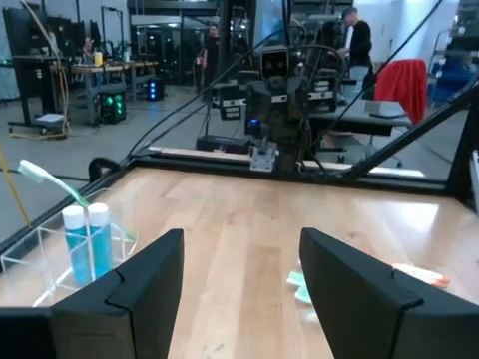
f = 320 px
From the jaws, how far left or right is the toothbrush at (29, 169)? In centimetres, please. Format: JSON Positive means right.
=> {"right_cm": -21.9}
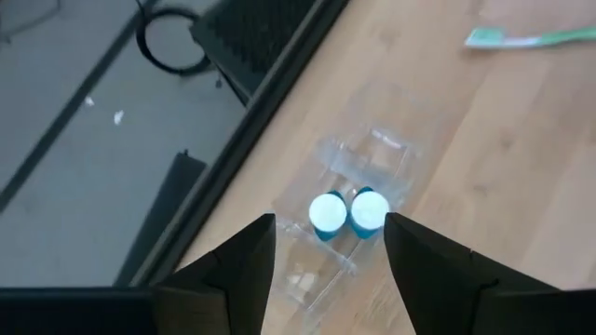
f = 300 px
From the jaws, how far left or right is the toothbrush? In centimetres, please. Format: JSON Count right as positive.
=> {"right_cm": 16.6}
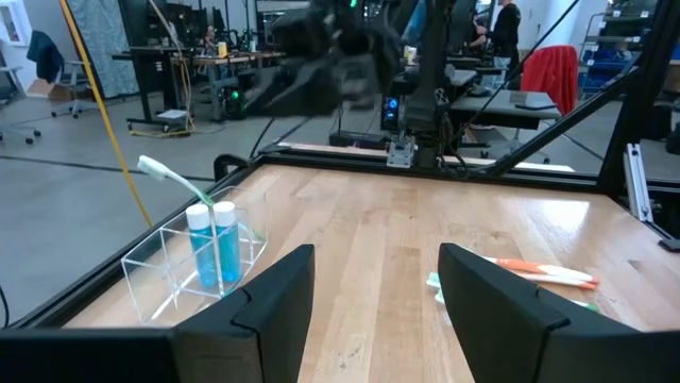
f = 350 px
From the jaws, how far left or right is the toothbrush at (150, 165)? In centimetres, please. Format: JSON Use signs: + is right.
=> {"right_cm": -21.7}
